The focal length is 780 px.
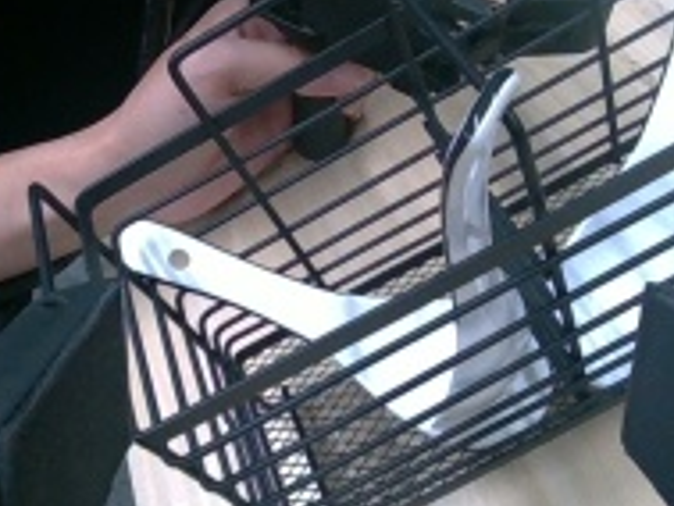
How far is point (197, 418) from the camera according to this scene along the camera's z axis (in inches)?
6.13

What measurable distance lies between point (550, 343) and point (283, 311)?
0.075 m

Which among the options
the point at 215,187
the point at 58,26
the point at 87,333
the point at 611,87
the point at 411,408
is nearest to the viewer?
the point at 87,333

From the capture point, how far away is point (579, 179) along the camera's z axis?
0.298 m

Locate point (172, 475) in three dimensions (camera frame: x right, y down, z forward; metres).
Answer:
(-0.065, 0.088, 0.301)

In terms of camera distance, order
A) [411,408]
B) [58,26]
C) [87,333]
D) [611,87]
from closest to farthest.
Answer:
[87,333] < [411,408] < [611,87] < [58,26]

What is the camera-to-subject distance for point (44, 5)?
1.047m

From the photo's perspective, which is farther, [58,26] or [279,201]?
[58,26]

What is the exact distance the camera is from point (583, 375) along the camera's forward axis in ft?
0.725

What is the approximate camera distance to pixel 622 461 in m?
0.247

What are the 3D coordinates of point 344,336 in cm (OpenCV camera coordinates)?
(0.1, 1.7, 15.4)

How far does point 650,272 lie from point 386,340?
0.076m

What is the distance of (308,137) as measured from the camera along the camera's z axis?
1.115ft

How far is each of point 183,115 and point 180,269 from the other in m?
0.097

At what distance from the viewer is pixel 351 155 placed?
0.361 metres

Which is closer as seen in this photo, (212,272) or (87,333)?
(87,333)

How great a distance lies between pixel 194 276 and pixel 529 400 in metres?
0.103

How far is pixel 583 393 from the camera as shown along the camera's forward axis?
22.3cm

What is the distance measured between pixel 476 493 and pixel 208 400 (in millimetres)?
135

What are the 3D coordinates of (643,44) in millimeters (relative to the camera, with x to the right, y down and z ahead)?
(131, -89, 339)

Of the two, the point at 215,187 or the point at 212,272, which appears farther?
the point at 215,187

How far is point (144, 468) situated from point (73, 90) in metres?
0.984

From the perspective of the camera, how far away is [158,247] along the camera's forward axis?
0.225m
